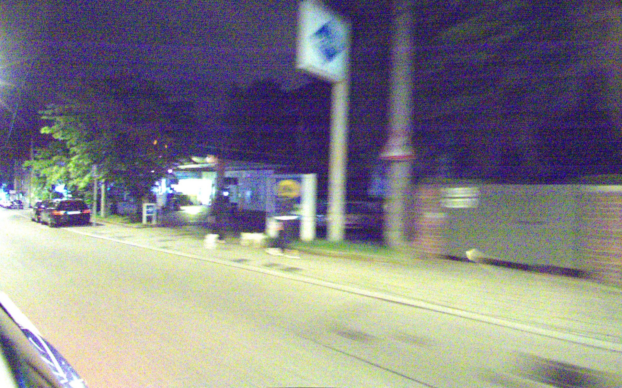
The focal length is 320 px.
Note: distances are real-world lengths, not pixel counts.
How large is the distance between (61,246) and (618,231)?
1416cm

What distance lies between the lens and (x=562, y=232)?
5436mm

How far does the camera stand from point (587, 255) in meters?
5.19

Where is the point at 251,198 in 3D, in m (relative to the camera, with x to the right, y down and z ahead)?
(-5.51, 0.50, 32.33)

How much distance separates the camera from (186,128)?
18.8 m

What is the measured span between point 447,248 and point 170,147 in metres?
15.5

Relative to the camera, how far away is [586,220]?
5182 millimetres

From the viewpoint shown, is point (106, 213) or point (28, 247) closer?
point (28, 247)

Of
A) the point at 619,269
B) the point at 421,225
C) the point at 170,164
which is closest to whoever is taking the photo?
the point at 619,269

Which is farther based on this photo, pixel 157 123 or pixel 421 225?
pixel 157 123

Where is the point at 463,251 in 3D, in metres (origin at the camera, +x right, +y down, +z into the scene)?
(3.18, 1.15, 6.53)

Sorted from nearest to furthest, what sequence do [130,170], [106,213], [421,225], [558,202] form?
1. [558,202]
2. [421,225]
3. [130,170]
4. [106,213]

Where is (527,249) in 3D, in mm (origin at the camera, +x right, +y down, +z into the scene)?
(3954, 983, 5771)

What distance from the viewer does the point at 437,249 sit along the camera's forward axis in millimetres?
6761

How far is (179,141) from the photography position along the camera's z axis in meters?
18.5

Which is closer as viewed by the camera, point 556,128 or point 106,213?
point 556,128

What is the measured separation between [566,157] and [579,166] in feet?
4.34

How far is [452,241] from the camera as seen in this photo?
6.71m

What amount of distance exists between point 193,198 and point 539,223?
3832 centimetres

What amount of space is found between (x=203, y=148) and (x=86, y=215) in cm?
772

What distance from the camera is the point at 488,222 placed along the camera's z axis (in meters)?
6.23

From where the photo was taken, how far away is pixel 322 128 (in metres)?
22.3

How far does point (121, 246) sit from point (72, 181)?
55.9 feet
